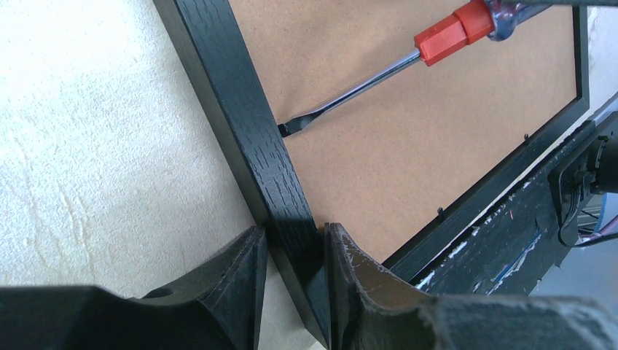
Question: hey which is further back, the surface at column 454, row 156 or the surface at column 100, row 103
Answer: the surface at column 454, row 156

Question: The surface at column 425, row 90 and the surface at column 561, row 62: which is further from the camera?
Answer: the surface at column 561, row 62

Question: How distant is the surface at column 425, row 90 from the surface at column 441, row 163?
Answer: 48 millimeters

